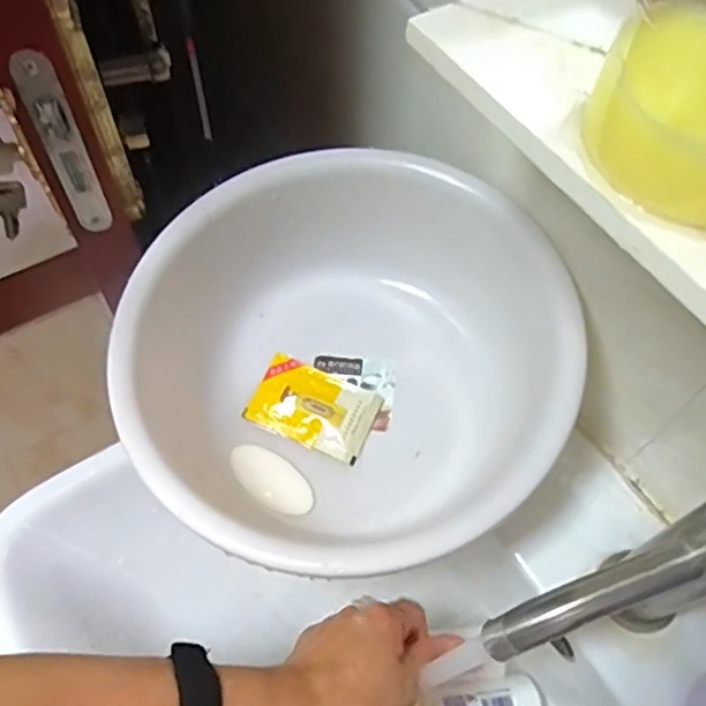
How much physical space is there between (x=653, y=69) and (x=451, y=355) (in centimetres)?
33.6

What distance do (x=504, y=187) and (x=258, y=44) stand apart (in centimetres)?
98.0

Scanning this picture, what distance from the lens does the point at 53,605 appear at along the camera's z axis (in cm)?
50.8

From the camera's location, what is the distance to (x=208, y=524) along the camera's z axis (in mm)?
399

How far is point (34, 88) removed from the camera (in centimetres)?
36.7

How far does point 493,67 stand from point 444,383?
0.970 feet

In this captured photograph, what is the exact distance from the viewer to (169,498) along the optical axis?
40.2 cm

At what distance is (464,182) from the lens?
50.1 cm

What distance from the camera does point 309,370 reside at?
0.545 m

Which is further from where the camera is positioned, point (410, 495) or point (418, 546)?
point (410, 495)

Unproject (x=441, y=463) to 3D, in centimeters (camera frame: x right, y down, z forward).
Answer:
(6.8, 8.5, 51.1)

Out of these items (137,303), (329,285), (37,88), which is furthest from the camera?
(329,285)

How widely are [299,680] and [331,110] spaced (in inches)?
51.35

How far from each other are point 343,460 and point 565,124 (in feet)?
1.057

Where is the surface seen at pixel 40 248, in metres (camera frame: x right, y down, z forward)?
(-0.761, -0.254, 1.612)

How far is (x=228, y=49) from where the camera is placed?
126.6 centimetres

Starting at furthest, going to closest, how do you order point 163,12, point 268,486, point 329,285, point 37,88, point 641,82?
point 163,12
point 329,285
point 268,486
point 37,88
point 641,82

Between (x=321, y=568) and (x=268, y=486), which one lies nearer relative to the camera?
(x=321, y=568)

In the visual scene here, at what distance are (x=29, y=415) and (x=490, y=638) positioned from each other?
129.2 cm

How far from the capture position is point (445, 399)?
0.532 metres

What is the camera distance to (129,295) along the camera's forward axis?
0.460 m

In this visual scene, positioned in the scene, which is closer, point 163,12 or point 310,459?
point 310,459

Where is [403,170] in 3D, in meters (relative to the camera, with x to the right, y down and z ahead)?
(0.039, -0.140, 0.508)
